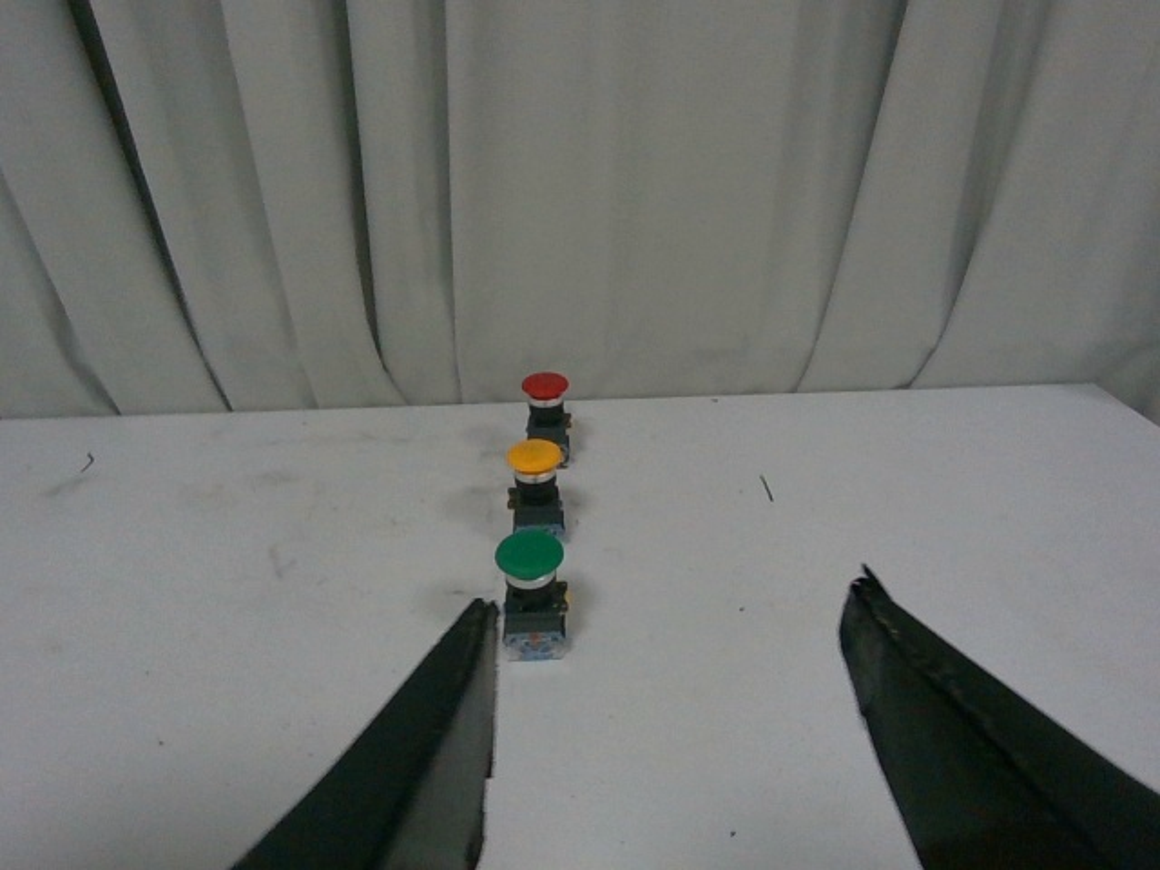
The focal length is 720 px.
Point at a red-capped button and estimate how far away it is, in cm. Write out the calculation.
Pixel: (546, 385)
Edge pixels: (522, 386), (568, 386)
Size in pixels = 568 − 522 = 46 px
True size ≈ 3.6 cm
Depth = focal length × true size / size in pixels = 720 × 3.6 / 46 = 56.3 cm
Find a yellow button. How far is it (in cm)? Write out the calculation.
Pixel: (530, 457)
Edge pixels: (508, 456), (560, 456)
Size in pixels = 560 − 508 = 52 px
True size ≈ 3.6 cm
Depth = focal length × true size / size in pixels = 720 × 3.6 / 52 = 49.8 cm
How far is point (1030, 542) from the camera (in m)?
0.516
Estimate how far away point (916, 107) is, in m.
0.544
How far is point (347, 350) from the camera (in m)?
0.664
